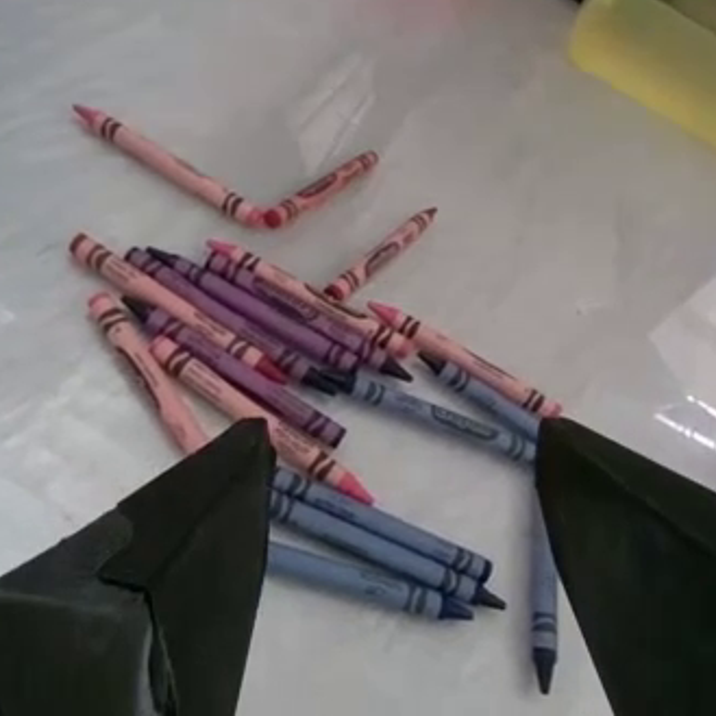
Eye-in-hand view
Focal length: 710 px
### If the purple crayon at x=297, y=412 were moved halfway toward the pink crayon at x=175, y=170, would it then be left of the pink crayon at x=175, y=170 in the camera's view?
No.

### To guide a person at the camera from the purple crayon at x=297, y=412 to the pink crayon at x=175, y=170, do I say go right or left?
Left.

